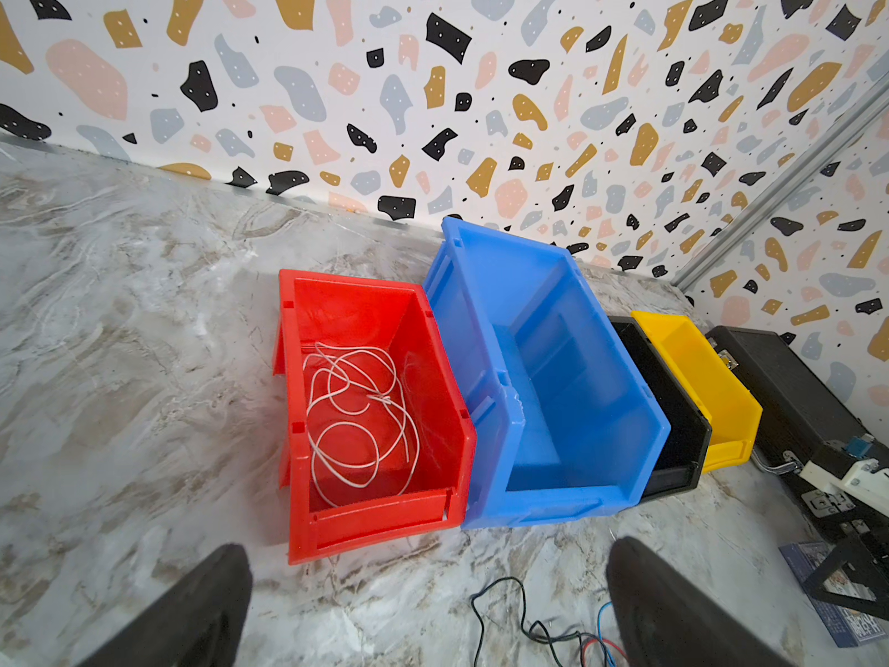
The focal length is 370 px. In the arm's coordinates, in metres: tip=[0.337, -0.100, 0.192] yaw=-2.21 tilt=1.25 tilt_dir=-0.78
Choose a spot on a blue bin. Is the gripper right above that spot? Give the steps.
Blue bin: at (569, 420)
Where the gripper would land: (310, 649)
Offset right in the image ~ 0.208 m
Offset up in the image ~ 0.171 m
Image right, in the arm's axes = (cos(yaw), sin(yaw)) = (cos(-2.21), sin(-2.21)) = (-0.597, -0.803)
Image up, in the arm's axes = (-sin(yaw), cos(yaw)) = (0.803, -0.597)
Move = offset right * image right + offset up * image up = 0.208 * (-0.597, -0.803) + 0.171 * (0.803, -0.597) = (0.013, -0.269) m
Goal = tip + move = (0.337, -0.100) + (0.013, -0.269) = (0.350, -0.369) m
Length of the move = sqrt(0.013**2 + (-0.269)**2) = 0.269 m
Lined up (within 0.02 m)? 0.269 >= 0.02, so no
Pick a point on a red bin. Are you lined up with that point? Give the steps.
Red bin: at (336, 311)
Where the gripper would land: (310, 649)
Offset right in the image ~ -0.031 m (measured in the arm's xy plane; from this camera angle, the point appears right of the landing spot)
Offset up in the image ~ 0.205 m
Image right, in the arm's axes = (cos(yaw), sin(yaw)) = (cos(-2.21), sin(-2.21)) = (-0.597, -0.803)
Image up, in the arm's axes = (-sin(yaw), cos(yaw)) = (0.803, -0.597)
Move = offset right * image right + offset up * image up = -0.031 * (-0.597, -0.803) + 0.205 * (0.803, -0.597) = (0.183, -0.097) m
Goal = tip + move = (0.337, -0.100) + (0.183, -0.097) = (0.520, -0.197) m
Length of the move = sqrt(0.183**2 + (-0.097)**2) = 0.207 m
Lined up (within 0.02 m)? 0.207 >= 0.02, so no
